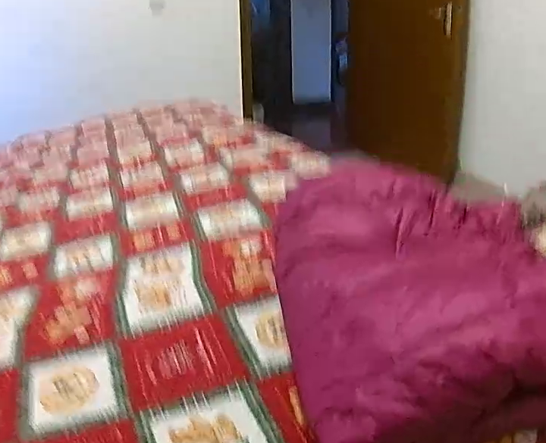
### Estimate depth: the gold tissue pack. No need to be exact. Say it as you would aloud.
Gold tissue pack not visible.

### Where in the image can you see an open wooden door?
(406, 11)

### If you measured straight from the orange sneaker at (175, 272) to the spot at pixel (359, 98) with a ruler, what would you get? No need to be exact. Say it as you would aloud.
Can't see any orange sneaker.

